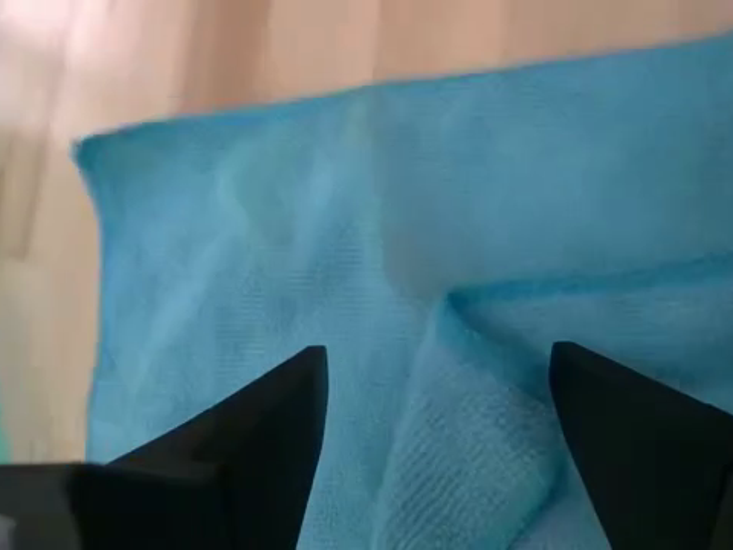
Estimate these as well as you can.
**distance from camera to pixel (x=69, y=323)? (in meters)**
About 0.198 m.

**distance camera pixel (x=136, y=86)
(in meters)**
About 0.203 m.

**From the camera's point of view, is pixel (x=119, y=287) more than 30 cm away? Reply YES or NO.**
NO.

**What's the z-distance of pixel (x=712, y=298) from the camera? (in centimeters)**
About 10.8 cm.

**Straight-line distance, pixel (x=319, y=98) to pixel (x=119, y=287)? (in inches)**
About 4.0 in.

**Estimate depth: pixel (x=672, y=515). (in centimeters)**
About 6.5 cm.

